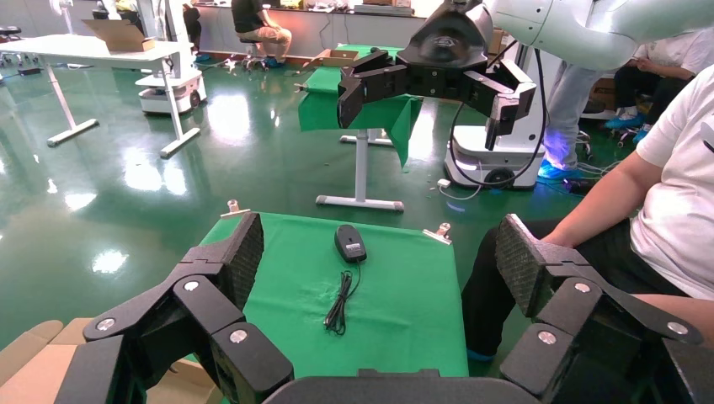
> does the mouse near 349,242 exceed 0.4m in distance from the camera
Yes.
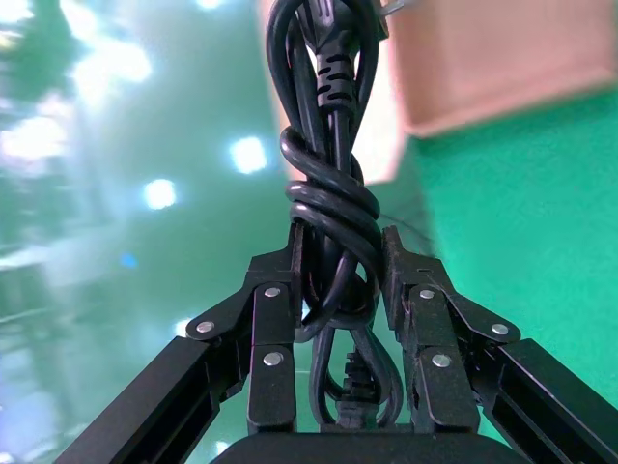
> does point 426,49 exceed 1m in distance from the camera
No.
